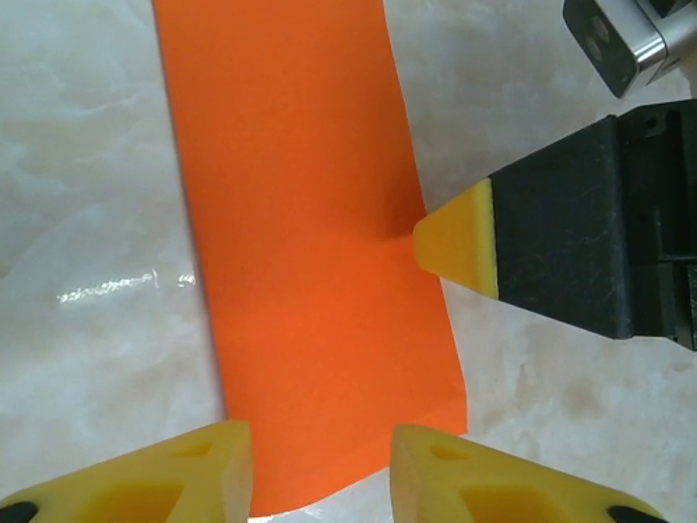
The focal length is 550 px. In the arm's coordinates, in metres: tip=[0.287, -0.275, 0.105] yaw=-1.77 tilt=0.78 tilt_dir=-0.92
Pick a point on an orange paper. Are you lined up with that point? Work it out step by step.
Orange paper: pixel (331, 330)
Spot straight below the gripper: (162, 383)
Error right in the picture ~ 0.061 m
Error up in the picture ~ 0.014 m
Picture right, in the arm's axes = (cos(yaw), sin(yaw)) = (cos(-1.77), sin(-1.77)) = (-0.198, -0.980)
Picture up, in the arm's axes = (-sin(yaw), cos(yaw)) = (0.980, -0.198)
Move = error right * picture right + error up * picture up = 0.061 * (-0.198, -0.980) + 0.014 * (0.980, -0.198) = (0.002, -0.063) m
Target = tip + move = (0.287, -0.275) + (0.002, -0.063) = (0.289, -0.338) m
Distance to move = sqrt(0.002**2 + (-0.063)**2) = 0.063 m
Lined up (within 0.02 m)? 0.063 >= 0.02, so no
